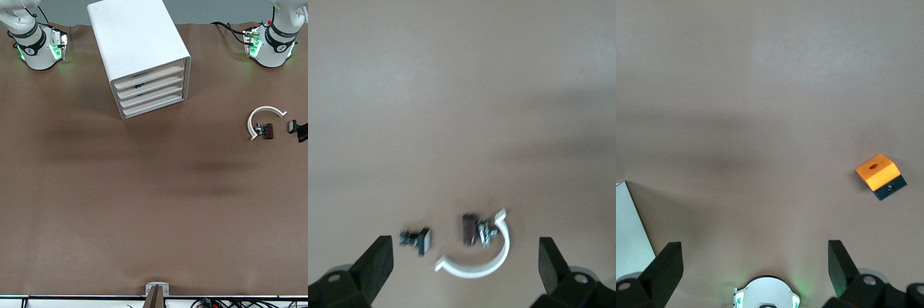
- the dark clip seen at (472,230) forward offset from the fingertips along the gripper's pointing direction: 337 millimetres
